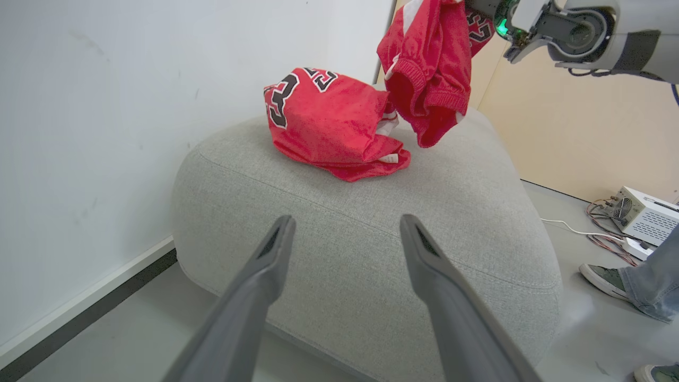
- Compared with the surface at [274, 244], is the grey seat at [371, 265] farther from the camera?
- Yes
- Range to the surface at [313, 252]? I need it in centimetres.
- 30.7 cm
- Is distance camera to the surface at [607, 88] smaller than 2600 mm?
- Yes
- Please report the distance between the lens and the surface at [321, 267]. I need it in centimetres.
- 30.8 cm
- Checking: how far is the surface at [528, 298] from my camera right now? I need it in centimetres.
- 27.0 cm
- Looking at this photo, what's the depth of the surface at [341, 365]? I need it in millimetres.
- 377 mm
